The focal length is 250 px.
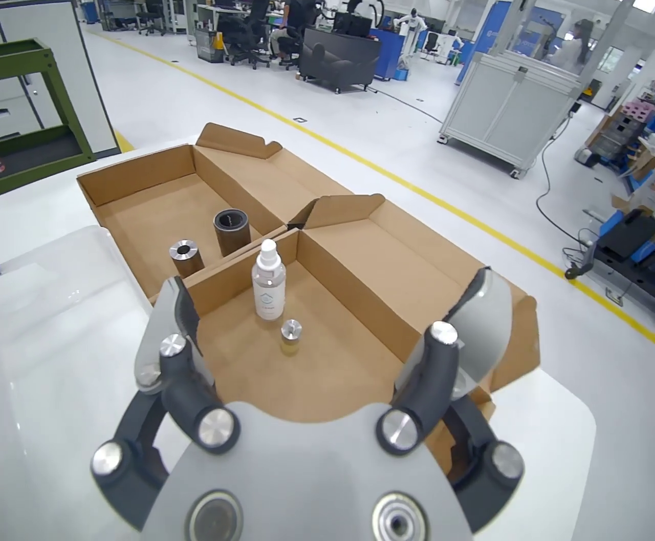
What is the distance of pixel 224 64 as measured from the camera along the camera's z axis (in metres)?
3.52

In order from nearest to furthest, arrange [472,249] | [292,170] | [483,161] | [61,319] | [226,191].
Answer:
[61,319] → [226,191] → [292,170] → [472,249] → [483,161]

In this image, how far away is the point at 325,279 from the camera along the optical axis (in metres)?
0.39

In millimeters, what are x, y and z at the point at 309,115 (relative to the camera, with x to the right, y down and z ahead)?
(-89, -1588, 2578)

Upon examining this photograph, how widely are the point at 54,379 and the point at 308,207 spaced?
39.0 centimetres

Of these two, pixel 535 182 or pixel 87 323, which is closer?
pixel 87 323

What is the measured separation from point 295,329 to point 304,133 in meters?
2.31

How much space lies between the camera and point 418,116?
3.25 metres

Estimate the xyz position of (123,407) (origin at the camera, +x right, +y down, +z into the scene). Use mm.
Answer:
(-219, 164, 265)

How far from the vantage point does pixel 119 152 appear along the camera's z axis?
1.65 metres

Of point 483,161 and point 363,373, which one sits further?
point 483,161

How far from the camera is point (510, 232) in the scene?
166.8 centimetres

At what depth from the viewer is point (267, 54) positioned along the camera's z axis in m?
3.96

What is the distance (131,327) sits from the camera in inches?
12.72

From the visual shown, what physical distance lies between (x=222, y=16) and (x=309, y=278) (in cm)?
484.4

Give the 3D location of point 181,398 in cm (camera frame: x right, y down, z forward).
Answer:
(-3.9, 3.9, 6.9)

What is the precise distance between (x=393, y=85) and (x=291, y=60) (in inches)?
74.23

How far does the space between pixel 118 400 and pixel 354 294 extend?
0.31 metres

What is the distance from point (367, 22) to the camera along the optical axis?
3075 mm

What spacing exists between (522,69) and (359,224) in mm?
2736

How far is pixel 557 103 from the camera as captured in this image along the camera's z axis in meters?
1.80

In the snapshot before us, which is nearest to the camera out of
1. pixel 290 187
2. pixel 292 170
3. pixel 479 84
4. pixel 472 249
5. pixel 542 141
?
pixel 290 187
